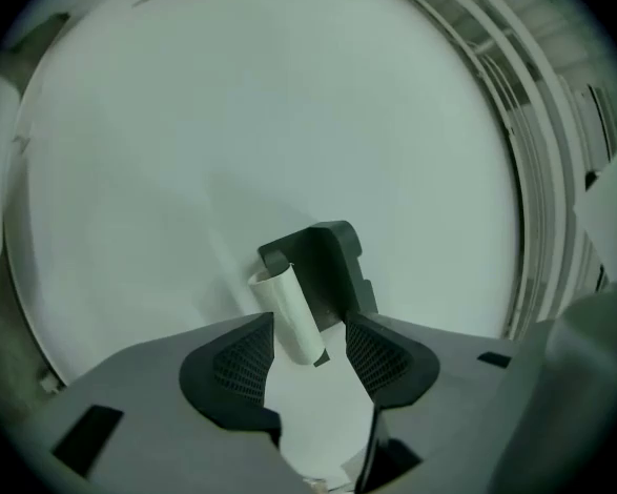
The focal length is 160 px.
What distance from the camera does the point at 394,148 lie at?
24.0 centimetres

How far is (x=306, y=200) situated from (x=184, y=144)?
20.3 cm

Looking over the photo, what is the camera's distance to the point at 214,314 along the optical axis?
20.7 cm

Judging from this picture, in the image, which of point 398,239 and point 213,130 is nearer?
point 213,130

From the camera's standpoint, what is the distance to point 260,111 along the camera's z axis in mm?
188

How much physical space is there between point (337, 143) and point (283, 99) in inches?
4.54

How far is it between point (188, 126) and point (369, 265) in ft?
1.185

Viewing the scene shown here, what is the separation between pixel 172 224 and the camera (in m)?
0.183

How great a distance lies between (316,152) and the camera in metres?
0.214

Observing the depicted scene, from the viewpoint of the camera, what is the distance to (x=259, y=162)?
19.9 centimetres

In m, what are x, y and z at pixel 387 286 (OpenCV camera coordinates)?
(0.141, 0.072, 0.264)

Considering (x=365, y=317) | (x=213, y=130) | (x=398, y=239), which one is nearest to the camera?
(x=365, y=317)

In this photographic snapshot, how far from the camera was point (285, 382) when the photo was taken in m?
0.238

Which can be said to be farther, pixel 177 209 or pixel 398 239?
pixel 398 239

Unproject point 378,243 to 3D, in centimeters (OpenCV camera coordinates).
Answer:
(11.7, -0.5, 25.1)

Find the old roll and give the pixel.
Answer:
(289, 311)

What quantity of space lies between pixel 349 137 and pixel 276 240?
0.202 m

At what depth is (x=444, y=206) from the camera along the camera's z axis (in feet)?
0.929
